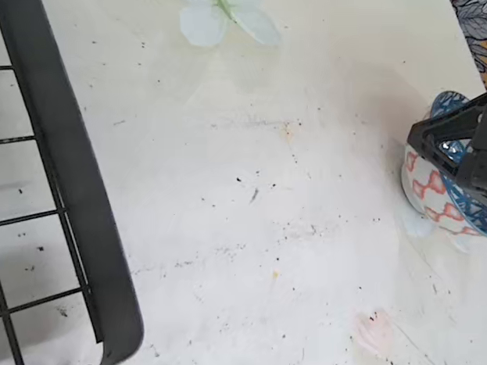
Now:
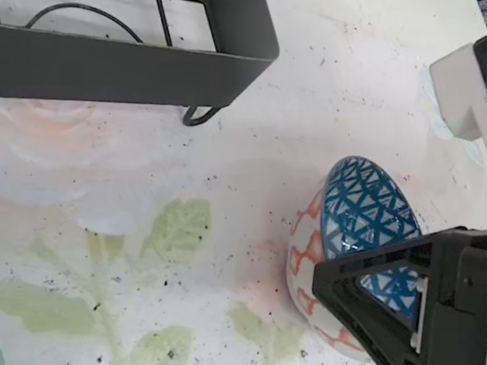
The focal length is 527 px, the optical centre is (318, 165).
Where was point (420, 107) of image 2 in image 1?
[389, 203]
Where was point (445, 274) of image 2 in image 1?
moved
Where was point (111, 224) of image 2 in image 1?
out of view
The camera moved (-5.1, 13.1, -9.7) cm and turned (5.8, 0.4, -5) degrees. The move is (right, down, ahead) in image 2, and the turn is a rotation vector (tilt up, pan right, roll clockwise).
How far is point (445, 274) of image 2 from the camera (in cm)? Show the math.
In image 1: it moved, so can't triangulate
Estimated depth ≈ 18.5 cm
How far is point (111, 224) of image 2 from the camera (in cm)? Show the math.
In image 1: out of view, so can't triangulate
Estimated depth ≈ 26.8 cm
